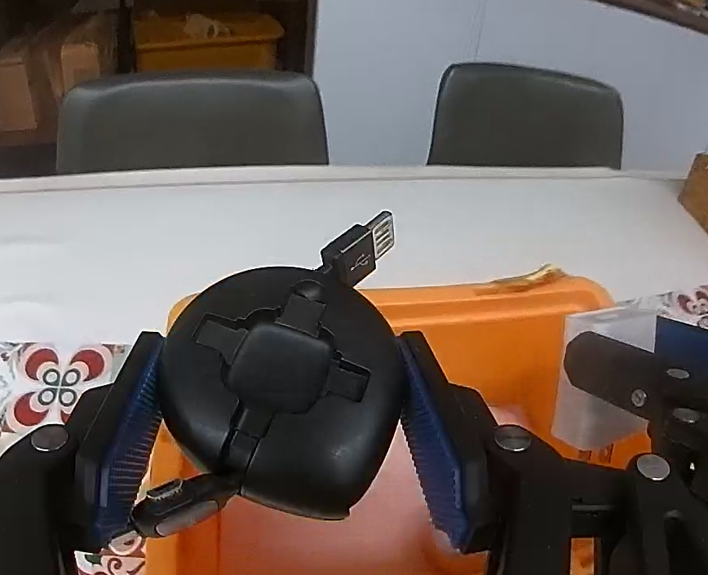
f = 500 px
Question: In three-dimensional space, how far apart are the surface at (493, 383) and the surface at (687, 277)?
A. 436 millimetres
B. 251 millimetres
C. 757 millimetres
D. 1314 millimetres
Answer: A. 436 millimetres

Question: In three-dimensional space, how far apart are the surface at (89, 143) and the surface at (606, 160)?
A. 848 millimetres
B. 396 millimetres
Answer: A. 848 millimetres

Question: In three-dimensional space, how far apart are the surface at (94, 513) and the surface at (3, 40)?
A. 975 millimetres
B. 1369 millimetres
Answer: B. 1369 millimetres

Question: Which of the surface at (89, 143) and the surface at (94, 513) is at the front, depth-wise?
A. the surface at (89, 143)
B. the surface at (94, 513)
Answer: B. the surface at (94, 513)

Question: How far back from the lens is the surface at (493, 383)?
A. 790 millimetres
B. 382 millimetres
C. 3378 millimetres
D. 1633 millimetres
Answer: B. 382 millimetres

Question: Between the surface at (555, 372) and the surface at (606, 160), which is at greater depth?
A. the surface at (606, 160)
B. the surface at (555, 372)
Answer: A. the surface at (606, 160)

